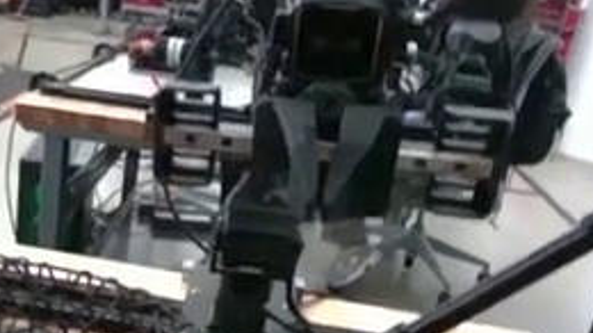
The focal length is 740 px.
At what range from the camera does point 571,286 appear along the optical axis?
3317 mm

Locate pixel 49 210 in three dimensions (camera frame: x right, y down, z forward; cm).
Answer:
(-64.7, 11.2, 186.2)

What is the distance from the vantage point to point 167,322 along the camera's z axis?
2.481ft

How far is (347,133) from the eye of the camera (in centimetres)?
39.6

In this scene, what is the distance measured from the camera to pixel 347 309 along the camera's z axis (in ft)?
2.93

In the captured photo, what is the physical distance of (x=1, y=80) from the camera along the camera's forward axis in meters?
5.28

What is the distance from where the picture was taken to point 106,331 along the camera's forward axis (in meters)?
0.74

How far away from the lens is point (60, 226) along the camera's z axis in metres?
1.93

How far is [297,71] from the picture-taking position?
0.41m

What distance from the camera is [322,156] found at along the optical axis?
15.78 inches

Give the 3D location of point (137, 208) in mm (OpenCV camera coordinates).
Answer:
(-619, 161, 2825)

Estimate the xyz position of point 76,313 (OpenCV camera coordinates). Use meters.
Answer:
(-0.231, 0.153, 0.743)
